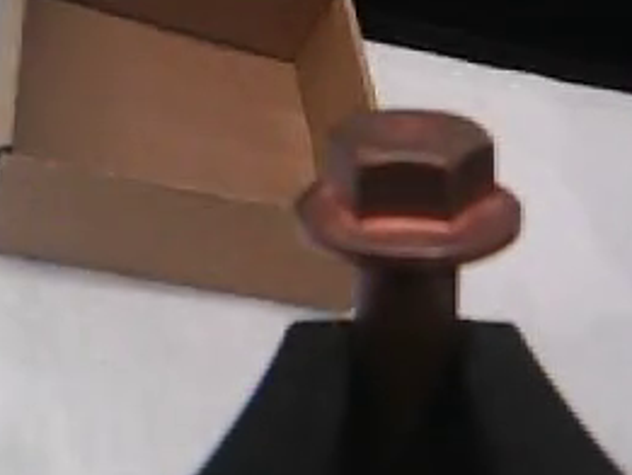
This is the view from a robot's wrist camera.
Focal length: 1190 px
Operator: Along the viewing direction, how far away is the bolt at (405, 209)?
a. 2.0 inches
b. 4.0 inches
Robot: b
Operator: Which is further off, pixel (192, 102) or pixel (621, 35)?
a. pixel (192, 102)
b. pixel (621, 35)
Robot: b
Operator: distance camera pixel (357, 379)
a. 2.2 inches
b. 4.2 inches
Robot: b
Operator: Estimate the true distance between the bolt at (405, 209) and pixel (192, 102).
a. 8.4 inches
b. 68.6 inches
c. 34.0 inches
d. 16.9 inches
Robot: d
